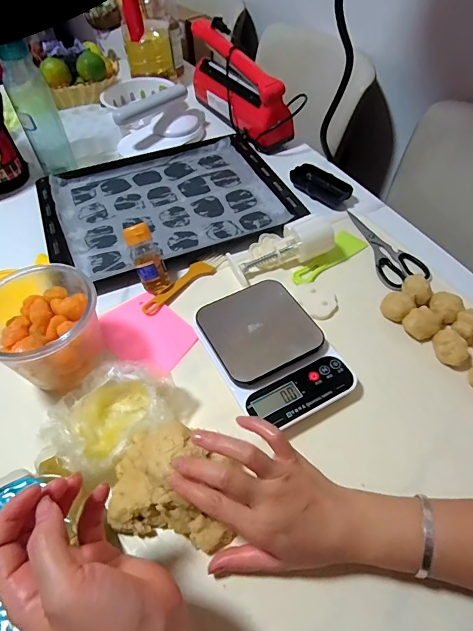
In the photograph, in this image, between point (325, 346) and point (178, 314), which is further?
point (178, 314)

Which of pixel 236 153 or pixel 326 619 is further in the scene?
pixel 236 153

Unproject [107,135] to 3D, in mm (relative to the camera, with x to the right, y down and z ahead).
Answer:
(-254, -355, 775)

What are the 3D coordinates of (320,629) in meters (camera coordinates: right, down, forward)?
(0.068, 0.254, 0.318)

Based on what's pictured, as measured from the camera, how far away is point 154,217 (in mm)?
653

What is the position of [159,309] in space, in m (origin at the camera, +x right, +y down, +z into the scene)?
(-0.103, -0.008, 0.528)

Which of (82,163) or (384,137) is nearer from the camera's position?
(82,163)

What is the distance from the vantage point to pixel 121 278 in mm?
570

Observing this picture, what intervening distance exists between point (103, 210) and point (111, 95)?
1.290 ft

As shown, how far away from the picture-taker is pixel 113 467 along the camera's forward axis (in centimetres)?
38.5

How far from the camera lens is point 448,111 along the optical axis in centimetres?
67.3

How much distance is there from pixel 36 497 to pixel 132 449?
145mm

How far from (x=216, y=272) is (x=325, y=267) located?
15.6cm

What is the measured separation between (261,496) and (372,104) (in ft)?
2.933

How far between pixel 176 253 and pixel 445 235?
535mm

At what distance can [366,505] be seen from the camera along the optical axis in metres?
0.327

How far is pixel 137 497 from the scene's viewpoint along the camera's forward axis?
1.172ft

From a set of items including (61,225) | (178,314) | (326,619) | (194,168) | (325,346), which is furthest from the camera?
(194,168)

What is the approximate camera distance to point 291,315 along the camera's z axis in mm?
477

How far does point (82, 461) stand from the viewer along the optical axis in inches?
14.61

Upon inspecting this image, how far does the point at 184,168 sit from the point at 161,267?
306 mm

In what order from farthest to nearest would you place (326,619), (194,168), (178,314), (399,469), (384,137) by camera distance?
1. (384,137)
2. (194,168)
3. (178,314)
4. (399,469)
5. (326,619)

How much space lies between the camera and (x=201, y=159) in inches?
29.82
